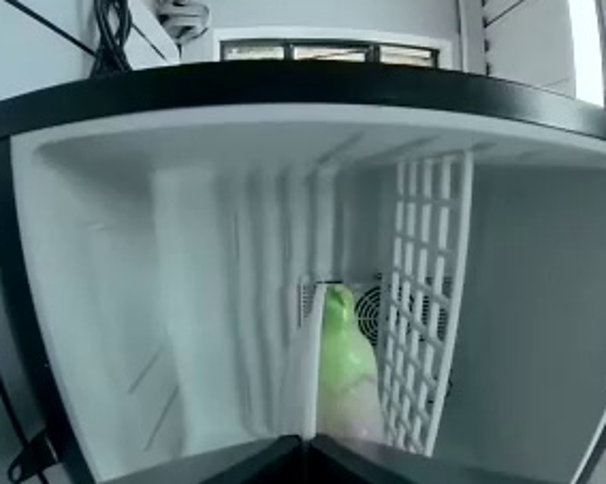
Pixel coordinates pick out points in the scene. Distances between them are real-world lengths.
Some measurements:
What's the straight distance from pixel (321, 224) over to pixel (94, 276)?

23.7 centimeters

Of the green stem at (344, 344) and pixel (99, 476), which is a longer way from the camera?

Pixel (99, 476)

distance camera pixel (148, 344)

28.6 centimeters

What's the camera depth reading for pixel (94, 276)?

20.5 centimeters

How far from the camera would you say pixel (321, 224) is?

36.6 centimeters

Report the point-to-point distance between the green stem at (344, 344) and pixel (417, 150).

15.2 centimeters

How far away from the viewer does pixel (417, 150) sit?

21.6 centimeters

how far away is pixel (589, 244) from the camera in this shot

22.8 centimeters

